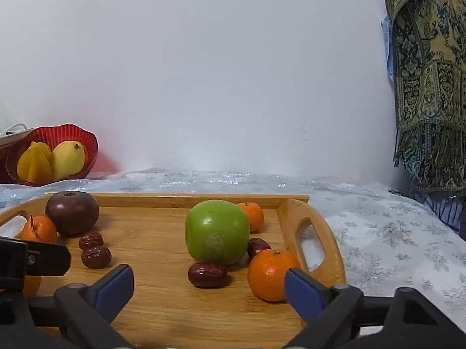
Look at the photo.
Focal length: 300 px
Question: Compared with the dark purple fruit seen at column 74, row 212, which side edge of the frame is the green apple farther from, right or left?
A. left
B. right
Answer: A

Question: Which half of the photo could you skip when looking for the dark purple fruit seen at column 74, row 212, left or right?
A. left
B. right
Answer: B

Question: Suppose the arm on whichever side of the frame is closer handles the wooden tray seen at column 141, row 228. Is that the right-side arm?
A. yes
B. no
Answer: B

